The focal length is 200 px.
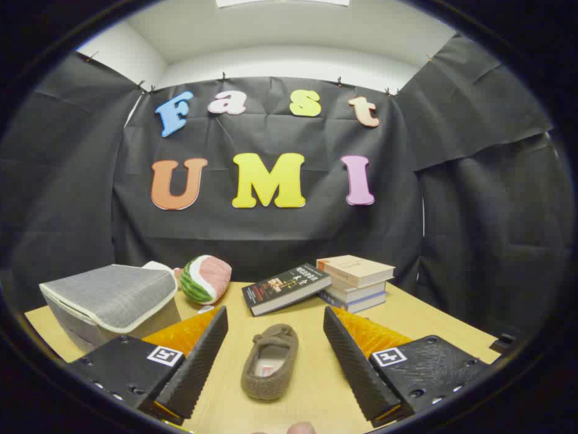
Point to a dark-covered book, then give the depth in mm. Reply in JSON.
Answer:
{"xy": [285, 287], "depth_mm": 561}

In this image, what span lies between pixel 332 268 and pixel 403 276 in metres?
0.667

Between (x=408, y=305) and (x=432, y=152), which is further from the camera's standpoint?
(x=432, y=152)

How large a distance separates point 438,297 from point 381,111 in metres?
1.362

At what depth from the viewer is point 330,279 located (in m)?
0.575

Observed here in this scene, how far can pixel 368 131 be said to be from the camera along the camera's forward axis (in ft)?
3.418

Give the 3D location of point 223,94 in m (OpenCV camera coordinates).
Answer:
(-0.404, -0.885, 0.967)

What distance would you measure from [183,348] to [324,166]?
104.8 cm

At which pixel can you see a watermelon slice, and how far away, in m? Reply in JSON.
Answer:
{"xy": [205, 278], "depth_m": 0.531}

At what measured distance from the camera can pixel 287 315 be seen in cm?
49.9

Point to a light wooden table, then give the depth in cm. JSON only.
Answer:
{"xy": [426, 328], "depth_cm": 31.8}

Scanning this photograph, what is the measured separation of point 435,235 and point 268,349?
1.048m

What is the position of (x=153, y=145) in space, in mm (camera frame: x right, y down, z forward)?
(-820, -505, 920)

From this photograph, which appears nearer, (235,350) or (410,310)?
(235,350)

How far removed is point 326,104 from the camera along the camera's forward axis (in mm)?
1035

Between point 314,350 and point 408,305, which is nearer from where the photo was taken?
point 314,350

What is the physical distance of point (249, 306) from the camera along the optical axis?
19.18 inches

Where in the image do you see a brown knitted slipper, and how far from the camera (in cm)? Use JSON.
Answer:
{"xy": [271, 360], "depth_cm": 27.3}

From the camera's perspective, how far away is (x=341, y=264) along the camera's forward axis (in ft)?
2.116

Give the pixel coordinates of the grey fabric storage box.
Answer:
(109,302)

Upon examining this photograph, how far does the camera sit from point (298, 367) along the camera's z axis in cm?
25.6

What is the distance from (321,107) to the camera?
1028 mm
